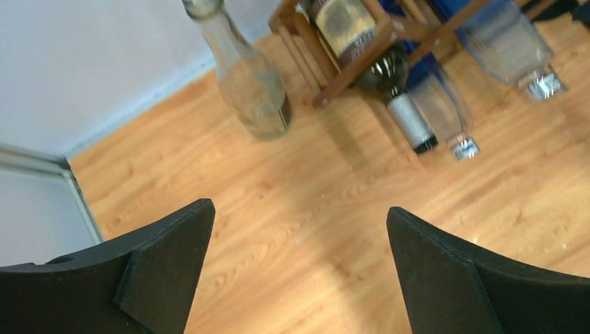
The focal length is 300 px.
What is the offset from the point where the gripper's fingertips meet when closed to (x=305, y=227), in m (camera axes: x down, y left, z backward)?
(0.074, -0.009, -0.339)

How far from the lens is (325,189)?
49.5 centimetres

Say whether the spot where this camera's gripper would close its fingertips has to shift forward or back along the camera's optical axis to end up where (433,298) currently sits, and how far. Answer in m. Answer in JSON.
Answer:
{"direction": "back", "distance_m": 0.056}

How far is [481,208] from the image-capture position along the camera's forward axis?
466 millimetres

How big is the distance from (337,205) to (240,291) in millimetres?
209

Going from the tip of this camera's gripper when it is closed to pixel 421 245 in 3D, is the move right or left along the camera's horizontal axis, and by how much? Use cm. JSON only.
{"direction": "right", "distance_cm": 4.3}

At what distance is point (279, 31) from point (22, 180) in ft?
1.608

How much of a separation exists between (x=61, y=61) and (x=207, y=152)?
23.5cm

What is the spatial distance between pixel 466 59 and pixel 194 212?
0.546m

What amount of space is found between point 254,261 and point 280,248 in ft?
0.153

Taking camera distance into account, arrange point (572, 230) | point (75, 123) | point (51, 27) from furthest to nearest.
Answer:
1. point (75, 123)
2. point (572, 230)
3. point (51, 27)

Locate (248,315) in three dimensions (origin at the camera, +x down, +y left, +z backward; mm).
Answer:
(230, 83, -473)

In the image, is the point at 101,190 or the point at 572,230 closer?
the point at 572,230

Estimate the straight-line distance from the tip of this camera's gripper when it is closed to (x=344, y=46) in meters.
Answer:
0.257

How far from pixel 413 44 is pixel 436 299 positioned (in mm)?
350

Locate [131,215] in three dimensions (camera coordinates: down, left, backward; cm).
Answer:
(7.9, 29.4, -52.0)

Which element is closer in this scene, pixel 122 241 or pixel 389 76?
pixel 122 241

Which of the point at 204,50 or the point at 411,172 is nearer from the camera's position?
the point at 411,172

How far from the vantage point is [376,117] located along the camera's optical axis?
1.666ft

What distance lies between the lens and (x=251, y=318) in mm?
472

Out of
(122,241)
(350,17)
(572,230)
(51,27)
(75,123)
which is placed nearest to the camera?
(122,241)

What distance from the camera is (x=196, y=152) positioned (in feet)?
1.734

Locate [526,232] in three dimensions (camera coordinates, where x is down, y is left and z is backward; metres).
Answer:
(0.094, -0.345, -0.453)

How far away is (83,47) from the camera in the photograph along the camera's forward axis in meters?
0.406

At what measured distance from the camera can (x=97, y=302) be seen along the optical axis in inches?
2.63

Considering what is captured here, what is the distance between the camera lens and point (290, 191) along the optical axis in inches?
19.71

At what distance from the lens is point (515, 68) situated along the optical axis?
33.8cm
